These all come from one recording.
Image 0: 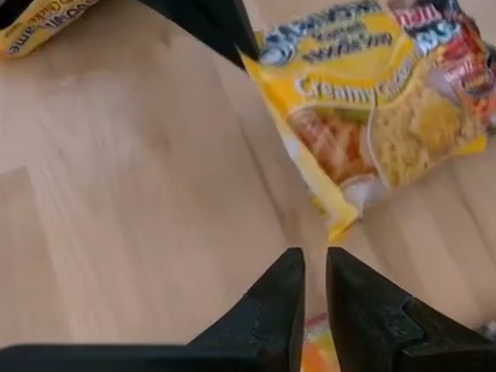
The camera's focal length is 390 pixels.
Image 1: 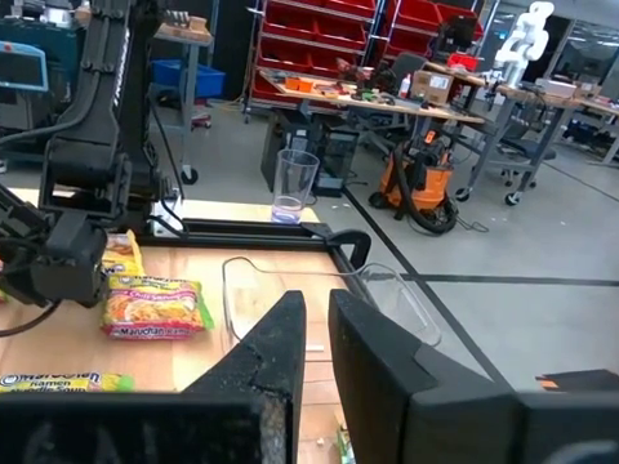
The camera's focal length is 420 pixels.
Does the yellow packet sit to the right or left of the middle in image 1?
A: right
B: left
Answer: B
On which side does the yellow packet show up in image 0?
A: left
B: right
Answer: B
